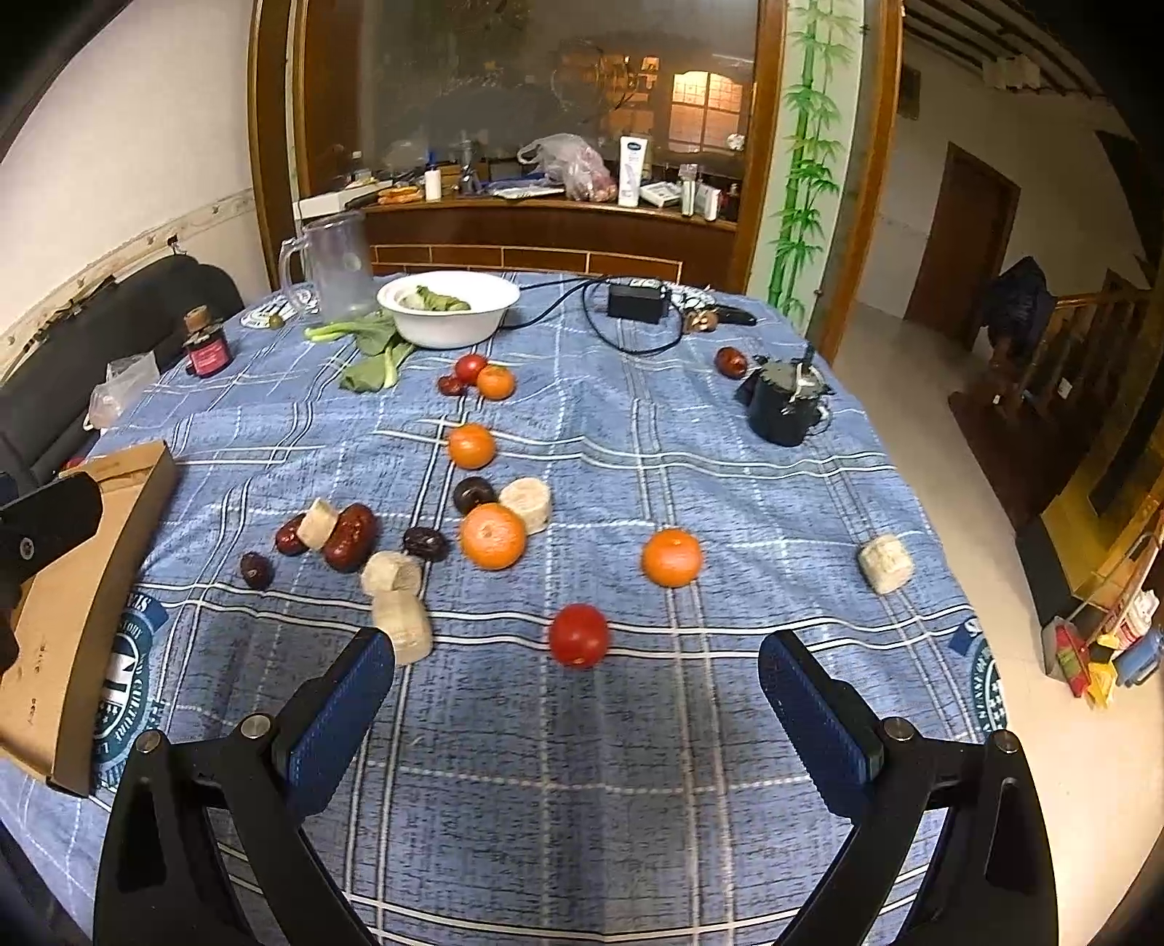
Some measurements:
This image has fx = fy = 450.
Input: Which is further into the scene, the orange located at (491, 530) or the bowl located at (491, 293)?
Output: bowl
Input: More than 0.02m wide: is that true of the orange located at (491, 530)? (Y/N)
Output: Y
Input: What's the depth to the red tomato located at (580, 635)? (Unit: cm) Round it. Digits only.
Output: 20
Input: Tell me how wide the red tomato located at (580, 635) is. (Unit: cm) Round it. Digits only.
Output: 3
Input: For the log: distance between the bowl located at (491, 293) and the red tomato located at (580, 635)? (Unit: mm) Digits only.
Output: 406
